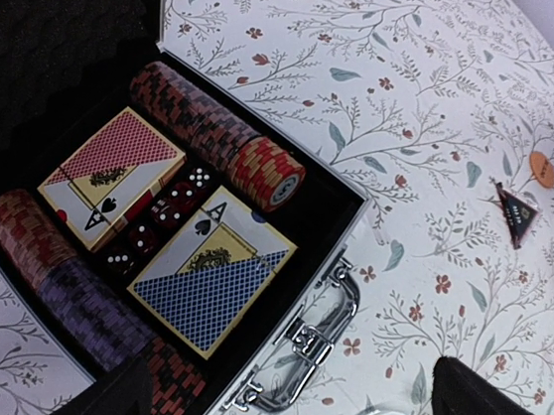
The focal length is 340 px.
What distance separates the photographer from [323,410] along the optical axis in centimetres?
20.0

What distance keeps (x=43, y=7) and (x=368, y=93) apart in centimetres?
27.6

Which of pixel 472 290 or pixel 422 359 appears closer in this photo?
pixel 422 359

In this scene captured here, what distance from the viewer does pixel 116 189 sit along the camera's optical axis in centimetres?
20.4

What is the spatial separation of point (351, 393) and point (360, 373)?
16mm

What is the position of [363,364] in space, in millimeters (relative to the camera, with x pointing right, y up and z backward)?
(60, -111, -215)

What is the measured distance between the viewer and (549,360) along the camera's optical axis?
0.772 feet

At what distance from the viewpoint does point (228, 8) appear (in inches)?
12.60

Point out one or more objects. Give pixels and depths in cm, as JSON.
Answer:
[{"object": "red deck", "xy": [109, 174], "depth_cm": 20.6}, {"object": "case handle", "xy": [318, 338], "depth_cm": 20.0}, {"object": "blue deck", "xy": [208, 278], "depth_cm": 19.6}]

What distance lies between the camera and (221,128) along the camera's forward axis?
212mm

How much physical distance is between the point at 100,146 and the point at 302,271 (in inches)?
6.34

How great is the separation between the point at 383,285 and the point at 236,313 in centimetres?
11.3

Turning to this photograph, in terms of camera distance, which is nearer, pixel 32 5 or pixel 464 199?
pixel 32 5

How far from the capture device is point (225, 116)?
216 millimetres

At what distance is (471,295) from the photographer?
0.247 metres

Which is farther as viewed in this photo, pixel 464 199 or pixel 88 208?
pixel 464 199

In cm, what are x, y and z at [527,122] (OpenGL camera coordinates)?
(32.4, 11.1, -34.7)

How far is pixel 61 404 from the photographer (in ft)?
0.562
